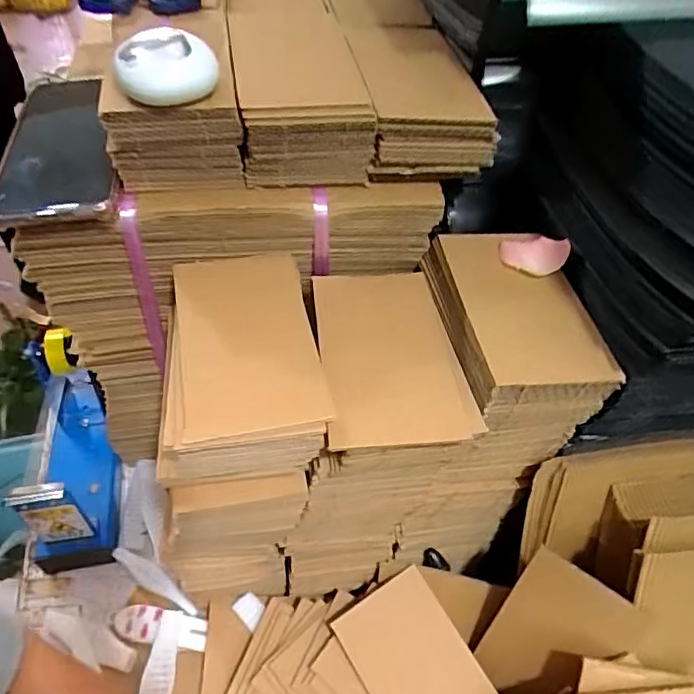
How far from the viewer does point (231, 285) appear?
14.29 inches

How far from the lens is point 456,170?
38.2cm

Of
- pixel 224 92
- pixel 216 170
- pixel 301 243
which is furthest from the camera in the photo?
pixel 301 243

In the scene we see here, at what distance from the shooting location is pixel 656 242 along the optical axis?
1.005 ft

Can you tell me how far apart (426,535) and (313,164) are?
27.9 centimetres

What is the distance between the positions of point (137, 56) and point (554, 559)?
39.2cm

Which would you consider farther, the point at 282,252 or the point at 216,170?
the point at 282,252

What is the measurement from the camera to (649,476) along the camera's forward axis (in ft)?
1.248

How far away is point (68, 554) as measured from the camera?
0.478 meters

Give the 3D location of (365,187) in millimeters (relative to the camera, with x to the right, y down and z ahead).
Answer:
(13, -108, 379)

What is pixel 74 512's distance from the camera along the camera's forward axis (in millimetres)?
445

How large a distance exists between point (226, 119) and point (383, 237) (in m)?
0.133

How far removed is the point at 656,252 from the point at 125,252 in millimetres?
323

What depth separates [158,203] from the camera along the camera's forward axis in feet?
1.161

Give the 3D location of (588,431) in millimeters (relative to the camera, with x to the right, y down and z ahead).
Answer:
(158, 55, 367)

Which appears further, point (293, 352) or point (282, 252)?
point (282, 252)

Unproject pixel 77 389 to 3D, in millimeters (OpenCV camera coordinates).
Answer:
(-284, 45, 591)

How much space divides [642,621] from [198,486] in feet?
0.928

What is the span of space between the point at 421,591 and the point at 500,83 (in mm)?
386

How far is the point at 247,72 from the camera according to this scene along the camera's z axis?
0.267 meters

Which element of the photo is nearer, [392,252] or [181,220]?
[181,220]

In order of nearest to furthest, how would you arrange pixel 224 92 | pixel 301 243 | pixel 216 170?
pixel 224 92
pixel 216 170
pixel 301 243

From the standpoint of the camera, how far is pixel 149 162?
334 mm
